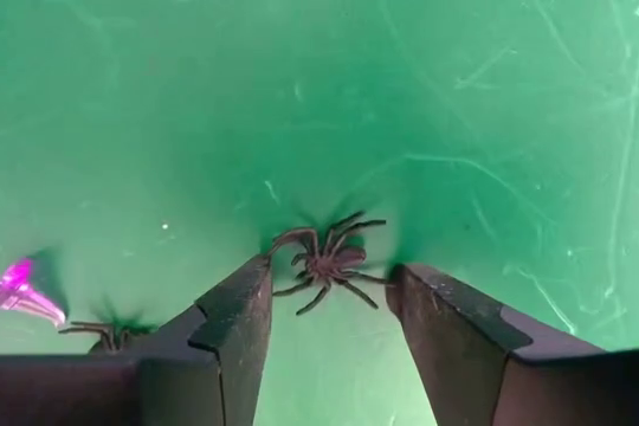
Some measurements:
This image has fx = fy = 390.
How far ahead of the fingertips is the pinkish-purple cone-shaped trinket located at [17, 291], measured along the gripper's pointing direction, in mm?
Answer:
Still 5 millimeters.
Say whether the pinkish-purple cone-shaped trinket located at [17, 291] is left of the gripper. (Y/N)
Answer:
Y.
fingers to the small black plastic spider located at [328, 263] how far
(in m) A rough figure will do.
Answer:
The small black plastic spider located at [328, 263] is 0.01 meters away.
